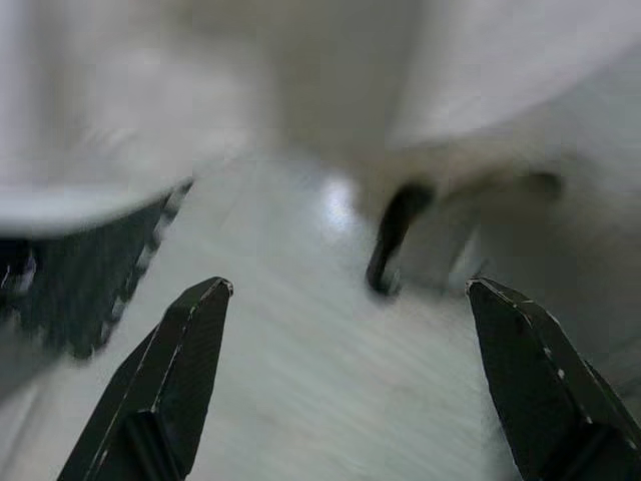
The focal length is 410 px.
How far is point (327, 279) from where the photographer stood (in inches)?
24.56

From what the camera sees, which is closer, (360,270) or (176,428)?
(176,428)

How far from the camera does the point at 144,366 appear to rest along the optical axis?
0.074 metres

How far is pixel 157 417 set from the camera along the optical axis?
0.222ft

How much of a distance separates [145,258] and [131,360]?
54.0 centimetres

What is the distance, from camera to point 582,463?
0.223 feet

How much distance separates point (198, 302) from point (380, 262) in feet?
1.856

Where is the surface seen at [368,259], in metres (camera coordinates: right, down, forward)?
(0.069, 0.031, 0.639)

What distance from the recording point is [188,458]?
0.262ft

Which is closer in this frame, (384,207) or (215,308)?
(215,308)

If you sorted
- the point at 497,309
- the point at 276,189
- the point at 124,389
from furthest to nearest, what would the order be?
the point at 276,189
the point at 497,309
the point at 124,389

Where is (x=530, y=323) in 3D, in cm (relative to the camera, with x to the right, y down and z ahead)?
(4.2, 1.7, 8.2)

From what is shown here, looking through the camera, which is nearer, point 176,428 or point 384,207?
point 176,428

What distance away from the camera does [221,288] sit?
10.5 centimetres

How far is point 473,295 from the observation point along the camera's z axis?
111mm

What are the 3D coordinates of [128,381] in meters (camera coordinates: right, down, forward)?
(-0.034, 0.025, 0.071)

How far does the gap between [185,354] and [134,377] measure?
10 mm

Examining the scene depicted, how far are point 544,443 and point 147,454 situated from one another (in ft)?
0.237

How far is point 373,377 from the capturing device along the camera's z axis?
62.1cm

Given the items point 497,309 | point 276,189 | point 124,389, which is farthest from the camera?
point 276,189

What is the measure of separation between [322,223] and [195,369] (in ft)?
1.793

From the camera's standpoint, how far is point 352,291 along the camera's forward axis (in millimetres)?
628

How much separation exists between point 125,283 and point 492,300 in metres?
0.562
